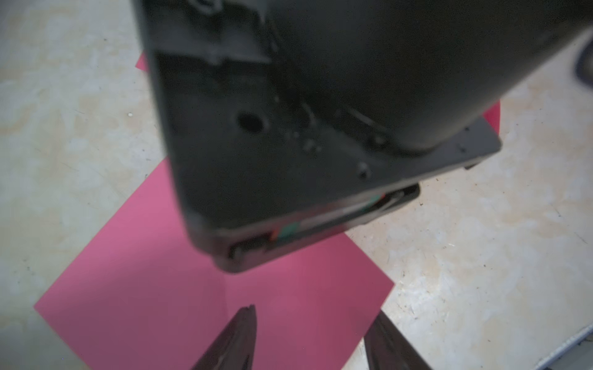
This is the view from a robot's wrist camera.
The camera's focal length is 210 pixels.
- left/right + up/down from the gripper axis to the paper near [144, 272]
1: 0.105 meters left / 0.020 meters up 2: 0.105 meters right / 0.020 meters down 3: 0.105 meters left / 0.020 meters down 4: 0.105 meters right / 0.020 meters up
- 3
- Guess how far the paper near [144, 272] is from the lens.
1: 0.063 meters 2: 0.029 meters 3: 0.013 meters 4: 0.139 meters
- 4
